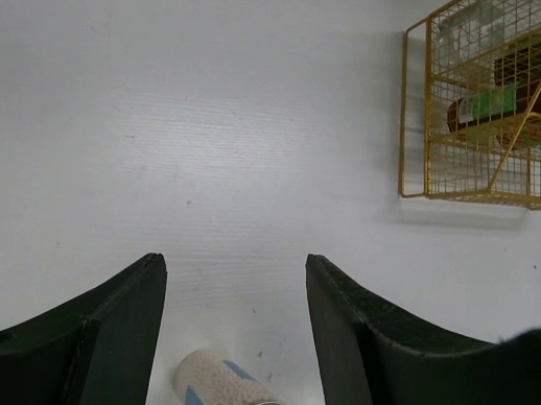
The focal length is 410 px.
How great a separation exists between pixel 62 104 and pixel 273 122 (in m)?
0.20

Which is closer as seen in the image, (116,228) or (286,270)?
(116,228)

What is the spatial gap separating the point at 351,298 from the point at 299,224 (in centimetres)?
35.1

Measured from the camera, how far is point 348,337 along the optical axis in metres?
0.08

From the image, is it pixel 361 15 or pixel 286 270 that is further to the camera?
pixel 361 15

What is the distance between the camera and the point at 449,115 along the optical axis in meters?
0.51

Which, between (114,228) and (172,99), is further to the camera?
(172,99)

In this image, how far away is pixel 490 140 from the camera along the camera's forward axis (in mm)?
456

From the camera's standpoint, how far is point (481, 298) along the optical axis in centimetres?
57.1

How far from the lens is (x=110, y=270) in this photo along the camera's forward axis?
0.36 meters

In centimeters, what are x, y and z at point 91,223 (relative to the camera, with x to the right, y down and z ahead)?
(-15.9, 1.9, 35.4)

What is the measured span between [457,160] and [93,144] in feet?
1.48

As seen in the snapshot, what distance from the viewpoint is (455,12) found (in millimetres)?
494

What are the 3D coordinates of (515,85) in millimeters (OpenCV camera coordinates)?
(244, -117, 420)

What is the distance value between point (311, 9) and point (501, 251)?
0.42m

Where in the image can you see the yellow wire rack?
(416, 119)

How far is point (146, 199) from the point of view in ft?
1.24

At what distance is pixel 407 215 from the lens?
0.52 metres
